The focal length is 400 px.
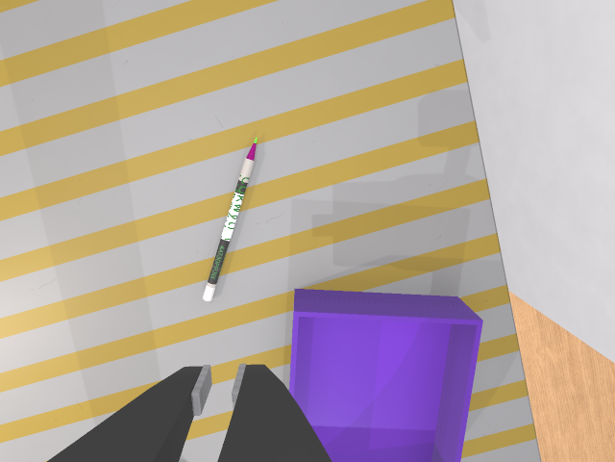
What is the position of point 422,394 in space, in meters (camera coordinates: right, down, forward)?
(0.105, 0.149, 0.363)

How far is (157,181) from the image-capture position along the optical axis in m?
0.32

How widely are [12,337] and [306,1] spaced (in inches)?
14.62

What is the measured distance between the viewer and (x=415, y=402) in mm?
365

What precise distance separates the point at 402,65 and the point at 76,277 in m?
0.32

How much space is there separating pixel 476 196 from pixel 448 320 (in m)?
0.11

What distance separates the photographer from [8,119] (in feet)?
1.02

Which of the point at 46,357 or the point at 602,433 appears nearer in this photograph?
the point at 46,357

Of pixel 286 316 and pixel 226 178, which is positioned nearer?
pixel 226 178

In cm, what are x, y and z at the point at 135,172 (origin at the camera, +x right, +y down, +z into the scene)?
(-13.8, -4.7, 32.0)

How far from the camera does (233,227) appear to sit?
0.33 metres

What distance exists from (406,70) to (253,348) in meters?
0.27

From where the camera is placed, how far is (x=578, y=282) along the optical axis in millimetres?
756

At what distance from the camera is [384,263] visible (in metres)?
0.34

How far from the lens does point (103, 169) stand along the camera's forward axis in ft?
1.05

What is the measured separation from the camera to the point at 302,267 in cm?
33.9

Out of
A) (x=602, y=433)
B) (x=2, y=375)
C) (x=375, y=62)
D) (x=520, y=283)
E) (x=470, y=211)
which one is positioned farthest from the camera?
(x=602, y=433)
